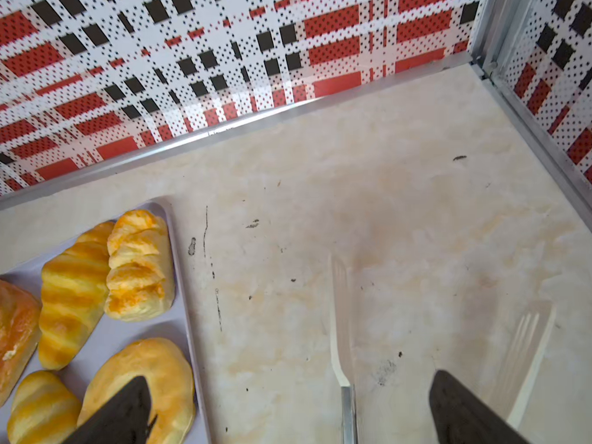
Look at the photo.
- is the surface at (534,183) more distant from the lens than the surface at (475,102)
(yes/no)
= No
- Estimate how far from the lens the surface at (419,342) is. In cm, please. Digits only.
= 24
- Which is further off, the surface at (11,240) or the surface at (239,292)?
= surface at (11,240)
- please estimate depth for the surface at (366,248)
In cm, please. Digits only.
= 29
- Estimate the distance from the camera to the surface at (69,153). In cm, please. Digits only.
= 46
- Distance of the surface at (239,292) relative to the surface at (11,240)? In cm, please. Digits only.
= 37
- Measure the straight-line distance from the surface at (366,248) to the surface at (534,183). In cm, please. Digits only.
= 17
